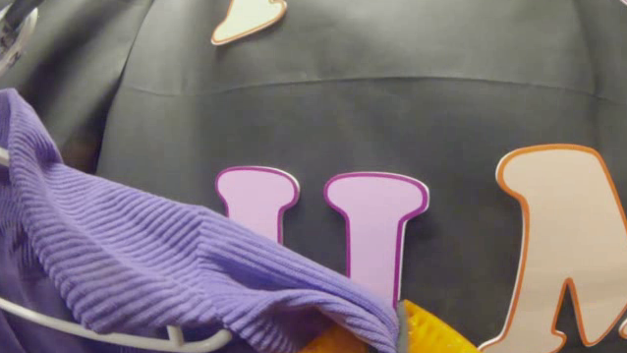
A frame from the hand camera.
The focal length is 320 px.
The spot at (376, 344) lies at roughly 10 cm from the camera.
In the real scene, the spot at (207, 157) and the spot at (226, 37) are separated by 26 cm, point to point.
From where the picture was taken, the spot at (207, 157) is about 49 cm away.
